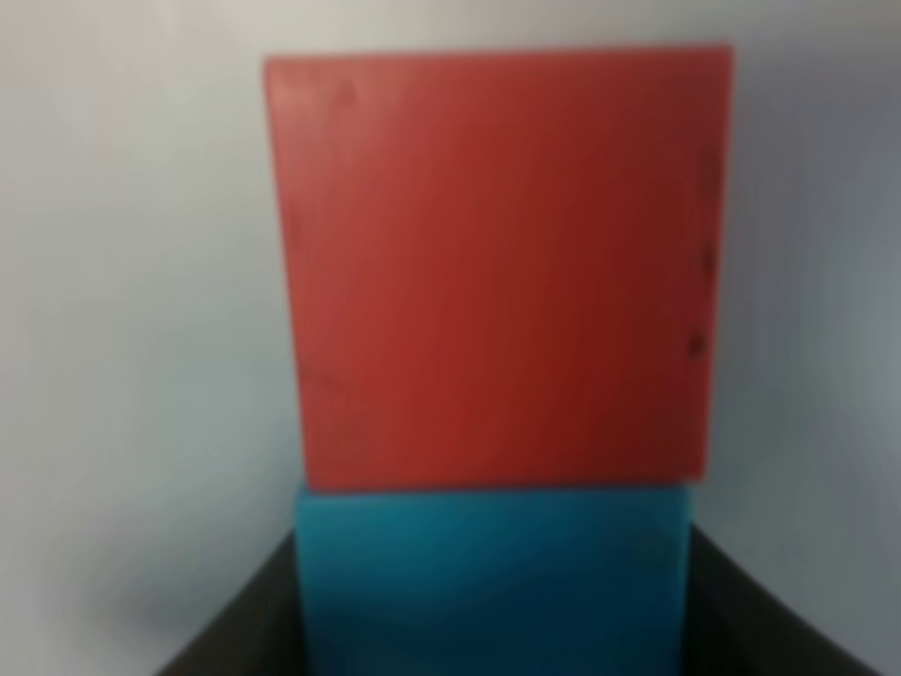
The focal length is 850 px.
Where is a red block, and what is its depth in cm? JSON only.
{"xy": [501, 217], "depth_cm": 8.9}
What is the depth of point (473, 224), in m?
0.090
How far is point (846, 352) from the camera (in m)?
0.140
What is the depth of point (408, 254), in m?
0.090
